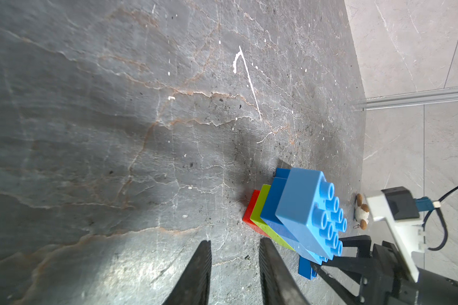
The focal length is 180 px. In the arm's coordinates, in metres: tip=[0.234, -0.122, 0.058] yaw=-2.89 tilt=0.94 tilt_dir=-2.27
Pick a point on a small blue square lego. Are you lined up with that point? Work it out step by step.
Small blue square lego: at (306, 271)
Where the gripper would land if lowered straight down: (186, 227)
Error right in the picture ≈ 0.197 m
Error up in the picture ≈ -0.114 m
Picture right, in the arm's axes = (cos(yaw), sin(yaw)) = (cos(-2.89), sin(-2.89)) = (-0.969, -0.249)
Picture up, in the arm's axes = (-sin(yaw), cos(yaw)) = (0.249, -0.969)
Move = error right × picture right + error up × picture up = 0.197 × (-0.969, -0.249) + (-0.114) × (0.249, -0.969) = (-0.219, 0.061) m
New position = tip + move = (0.234, -0.122) + (-0.219, 0.061) = (0.015, -0.061) m
Distance to move = √((-0.219)² + 0.061²) = 0.227 m
Lined up (within 0.02 m)? 0.227 ≥ 0.02, so no
